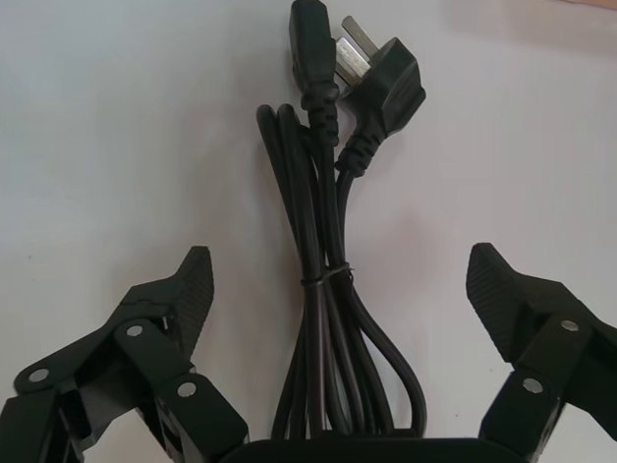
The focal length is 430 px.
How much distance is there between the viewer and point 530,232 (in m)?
0.23

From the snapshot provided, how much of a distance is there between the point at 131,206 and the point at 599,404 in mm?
154

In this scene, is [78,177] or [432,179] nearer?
[78,177]

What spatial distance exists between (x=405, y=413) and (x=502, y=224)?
0.11 metres

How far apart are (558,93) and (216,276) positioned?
0.22m

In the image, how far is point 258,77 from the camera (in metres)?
0.18

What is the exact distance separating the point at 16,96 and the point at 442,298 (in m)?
0.19

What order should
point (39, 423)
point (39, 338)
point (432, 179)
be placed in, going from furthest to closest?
point (432, 179)
point (39, 338)
point (39, 423)

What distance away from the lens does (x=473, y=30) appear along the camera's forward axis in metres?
0.22

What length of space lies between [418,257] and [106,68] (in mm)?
151

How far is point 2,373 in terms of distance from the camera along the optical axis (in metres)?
0.14

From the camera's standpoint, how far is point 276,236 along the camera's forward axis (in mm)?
177

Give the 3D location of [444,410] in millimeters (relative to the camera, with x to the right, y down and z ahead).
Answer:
(65, 85, 200)

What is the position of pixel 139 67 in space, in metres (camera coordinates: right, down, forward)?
(-0.063, -0.062, 0.162)

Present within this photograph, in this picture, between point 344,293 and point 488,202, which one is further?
point 488,202

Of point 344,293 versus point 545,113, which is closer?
point 344,293

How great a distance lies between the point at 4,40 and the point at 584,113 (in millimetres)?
284

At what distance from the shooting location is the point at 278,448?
66 mm

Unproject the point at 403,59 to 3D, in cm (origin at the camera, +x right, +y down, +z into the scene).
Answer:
(4.0, -7.2, 18.0)

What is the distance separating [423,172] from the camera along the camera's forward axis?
205 mm

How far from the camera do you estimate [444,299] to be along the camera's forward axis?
204mm

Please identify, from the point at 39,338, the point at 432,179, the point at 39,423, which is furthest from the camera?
the point at 432,179

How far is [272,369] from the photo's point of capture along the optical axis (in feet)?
0.57
